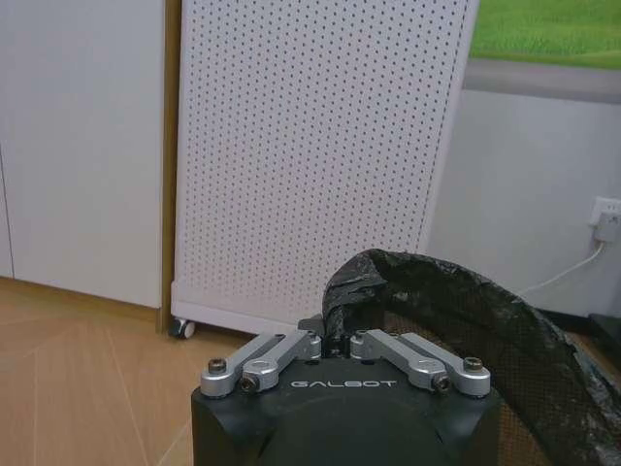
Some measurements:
**Question:** camera to the surface at [275, 158] distance pls
Give it in cm. Return JSON.
**Answer:** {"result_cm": 76.8}

**Question:** The surface at [243, 37] from the surface at [513, 48], distance (cm)? Return JSON.
**Answer:** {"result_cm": 78.0}

**Question:** does the surface at [513, 48] sit further than 62 cm away from the lens
Return JSON.
**Answer:** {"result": true}

**Question:** Compute the depth of the surface at [556, 169] in camera coordinates. Give it in cm. Return JSON.
**Answer:** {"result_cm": 110.8}

